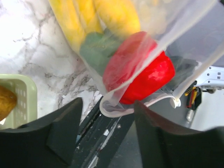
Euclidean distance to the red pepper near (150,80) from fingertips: 0.06 m.
